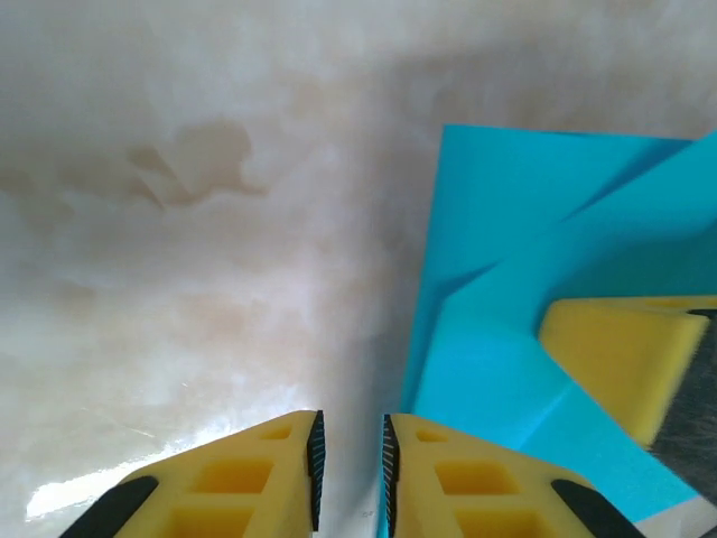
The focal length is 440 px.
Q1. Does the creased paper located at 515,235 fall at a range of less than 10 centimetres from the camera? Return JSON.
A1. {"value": false}

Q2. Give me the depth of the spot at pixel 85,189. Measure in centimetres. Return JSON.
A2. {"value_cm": 13.5}

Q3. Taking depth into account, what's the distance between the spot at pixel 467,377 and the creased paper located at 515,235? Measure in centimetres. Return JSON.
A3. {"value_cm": 4.9}

